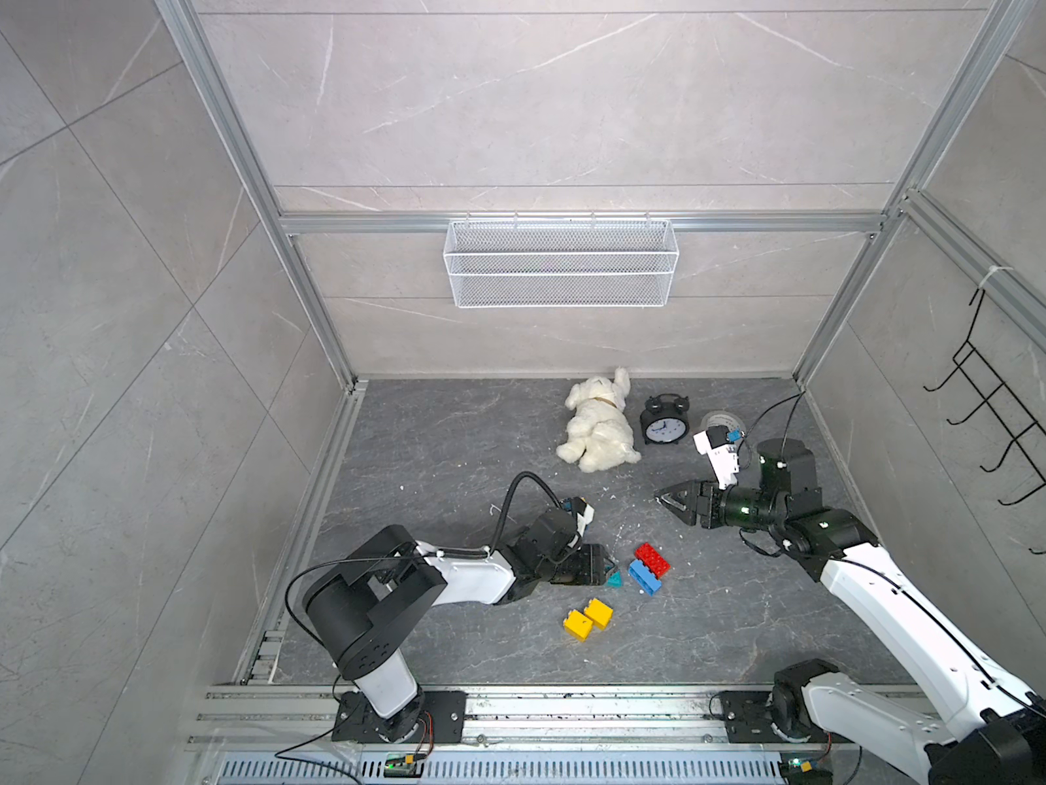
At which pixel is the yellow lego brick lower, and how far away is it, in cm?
(580, 625), 81.8 cm
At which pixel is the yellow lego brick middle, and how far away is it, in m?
(601, 615), 0.831 m
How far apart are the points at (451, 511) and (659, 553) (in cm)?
43.0
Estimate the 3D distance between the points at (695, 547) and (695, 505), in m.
0.305
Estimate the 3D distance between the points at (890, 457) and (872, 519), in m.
0.146
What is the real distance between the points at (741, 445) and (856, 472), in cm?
59.1
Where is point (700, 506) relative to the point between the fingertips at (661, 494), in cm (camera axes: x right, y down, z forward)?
3.7, 0.5, -7.9
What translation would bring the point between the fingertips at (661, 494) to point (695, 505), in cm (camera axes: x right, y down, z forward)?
2.8, 0.3, -8.8
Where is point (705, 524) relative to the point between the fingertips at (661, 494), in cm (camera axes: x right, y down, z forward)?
3.8, 2.7, -9.9
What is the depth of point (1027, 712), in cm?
40.0
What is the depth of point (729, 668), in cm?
79.9
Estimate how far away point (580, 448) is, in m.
1.042
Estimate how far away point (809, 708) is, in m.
0.633
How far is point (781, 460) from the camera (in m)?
0.601
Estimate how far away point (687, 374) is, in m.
1.265
